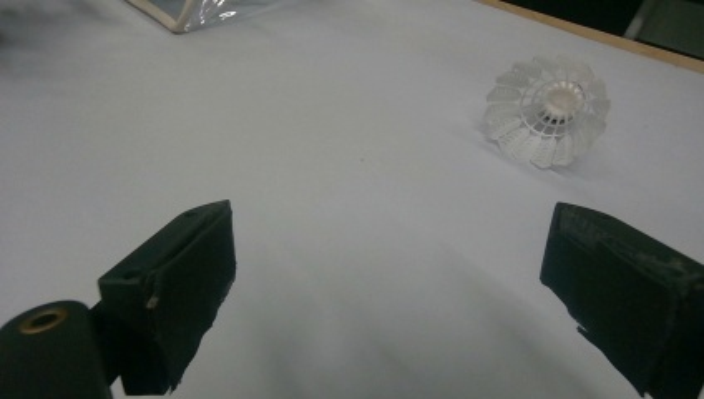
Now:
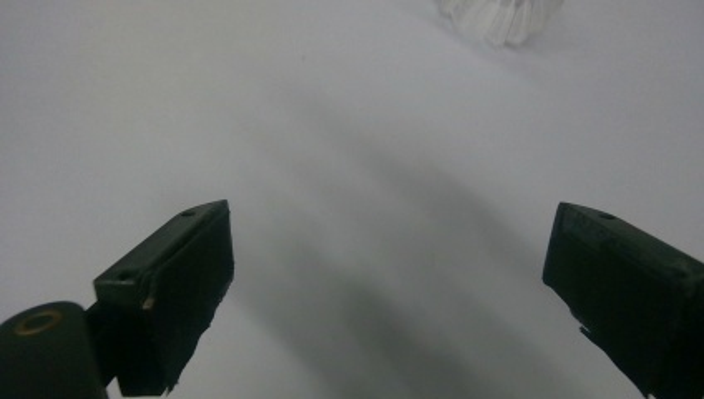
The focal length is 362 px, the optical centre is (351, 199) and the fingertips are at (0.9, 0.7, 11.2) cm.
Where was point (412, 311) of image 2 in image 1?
out of view
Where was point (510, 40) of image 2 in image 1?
[556, 164]
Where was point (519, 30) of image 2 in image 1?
[563, 156]
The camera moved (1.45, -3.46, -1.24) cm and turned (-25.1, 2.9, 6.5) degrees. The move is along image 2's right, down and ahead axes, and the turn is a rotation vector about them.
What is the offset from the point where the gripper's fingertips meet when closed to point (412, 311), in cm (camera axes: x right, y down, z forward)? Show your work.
Match in image 1: out of view, so can't triangulate
Estimated depth ≈ 15.4 cm
Right of the camera = (x − centre x) × depth / focal length = (412 − 351) × 15.4 / 362 = 2.6 cm
Down from the camera = (y − centre y) × depth / focal length = (311 − 199) × 15.4 / 362 = 4.8 cm
Offset = (right, down, depth) − fingertips = (2.6, 4.8, 15.4) − (0.9, 0.7, 11.2) = (1.7, 4.1, 4.2) cm
Between the fingers? no
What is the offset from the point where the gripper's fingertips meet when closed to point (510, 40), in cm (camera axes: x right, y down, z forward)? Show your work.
Match in image 1: (556, 164)
Lens distortion: small
With the camera's turn undone = (556, 164) rotated by (25.1, -2.9, -6.5) degrees = (549, -38)
Disparity in y = -38 − 40 = -78 px
Pixels from centre = -38 − 199 = -237 px
Depth = (focal length × move down − pixels from centre × move ahead) / disparity = (362 × (-3.46) − (-237) × (-1.24)) / (-78) = (-1252.52 − 293.88) / (-78) = -1546.4 / (-78) = 19.8 cm
Right of the camera = (x − centre x) × depth / focal length = (510 − 351) × 19.8 / 362 = 8.7 cm
Down from the camera = (y − centre y) × depth / focal length = (40 − 199) × 19.8 / 362 = -8.7 cm
Offset = (right, down, depth) − fingertips = (8.7, -8.7, 19.8) − (0.9, 0.7, 11.2) = (7.8, -9.4, 8.6) cm
Between the fingers? no
